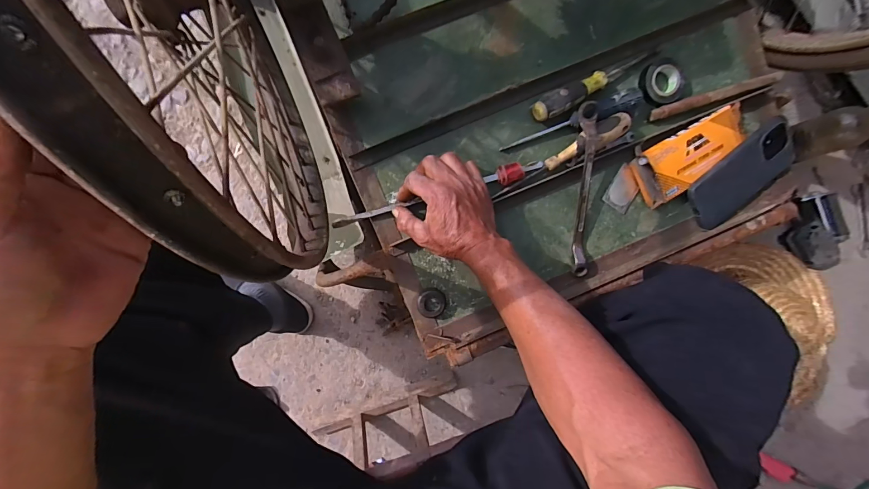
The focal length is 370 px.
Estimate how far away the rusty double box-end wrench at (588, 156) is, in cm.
47.9
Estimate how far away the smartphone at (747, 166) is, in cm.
50.4
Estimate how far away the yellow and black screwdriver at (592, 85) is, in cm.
47.2
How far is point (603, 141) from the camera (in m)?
0.460
